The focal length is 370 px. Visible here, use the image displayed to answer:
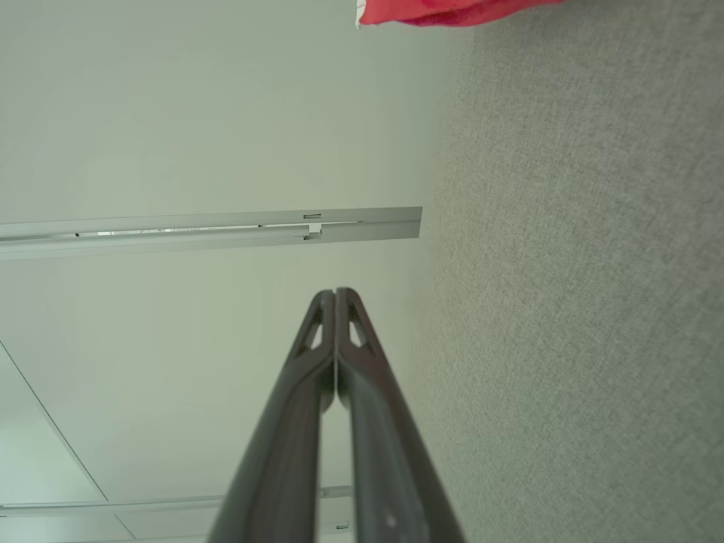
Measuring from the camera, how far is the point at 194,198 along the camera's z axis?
699 mm

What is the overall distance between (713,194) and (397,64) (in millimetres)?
586

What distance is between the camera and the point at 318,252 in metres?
0.795

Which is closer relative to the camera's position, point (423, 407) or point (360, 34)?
point (423, 407)

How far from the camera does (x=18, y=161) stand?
0.617m

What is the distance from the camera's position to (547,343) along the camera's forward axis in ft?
0.661

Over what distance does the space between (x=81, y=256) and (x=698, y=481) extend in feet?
3.065

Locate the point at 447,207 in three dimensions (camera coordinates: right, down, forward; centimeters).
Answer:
(7.3, -5.5, 33.2)

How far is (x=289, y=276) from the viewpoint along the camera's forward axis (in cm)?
81.9

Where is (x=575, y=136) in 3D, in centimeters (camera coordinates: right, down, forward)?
(9.6, -6.1, 17.7)

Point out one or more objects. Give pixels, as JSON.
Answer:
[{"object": "garment", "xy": [445, 10]}]

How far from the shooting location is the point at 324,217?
2.463 ft

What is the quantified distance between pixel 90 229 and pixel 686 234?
2.877ft

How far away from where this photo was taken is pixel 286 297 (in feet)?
2.784

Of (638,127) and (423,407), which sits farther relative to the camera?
(423,407)

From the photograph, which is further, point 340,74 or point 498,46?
point 340,74

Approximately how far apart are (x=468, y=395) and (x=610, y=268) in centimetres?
16.7

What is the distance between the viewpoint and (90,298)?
0.792 metres
